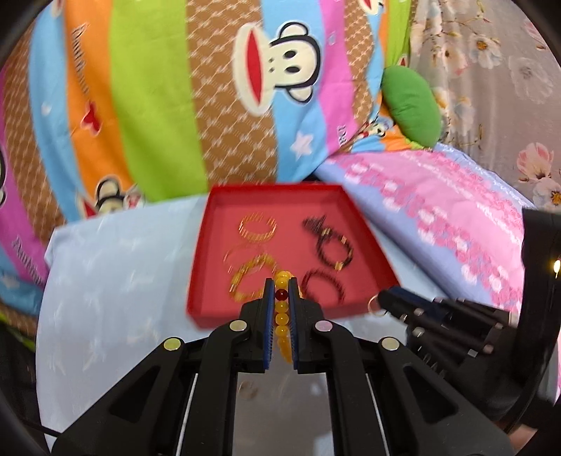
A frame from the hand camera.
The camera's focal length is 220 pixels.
Could you figure out which of the point at (x=437, y=308) and the point at (x=235, y=179) is farther away? Tell me briefly.
=> It's the point at (x=235, y=179).
When you look at this photo, can you tell me which of the two, the point at (x=207, y=88) or the point at (x=445, y=189), is positioned farther away from the camera that took it? Tell me briefly.
=> That would be the point at (x=445, y=189).
For the point at (x=138, y=359) and the point at (x=186, y=235), which is farther from the camera? Tell me briefly.
=> The point at (x=186, y=235) lies farther out.
What's the depth of the point at (x=227, y=226) in this frame? Tell me briefly.
=> I'd say 35.8 cm.
Distance, the point at (x=235, y=179) to the point at (x=186, y=235)? Tell me briefly.
=> Just about 14.3 cm.
